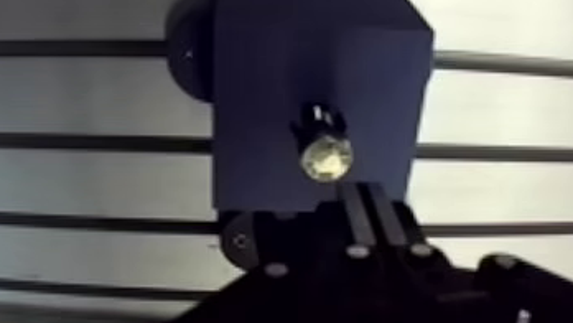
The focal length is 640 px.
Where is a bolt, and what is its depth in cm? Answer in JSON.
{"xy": [323, 147], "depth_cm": 20.0}
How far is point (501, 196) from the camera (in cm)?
32.3
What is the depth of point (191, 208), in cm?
32.5
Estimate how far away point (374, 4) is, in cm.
22.8
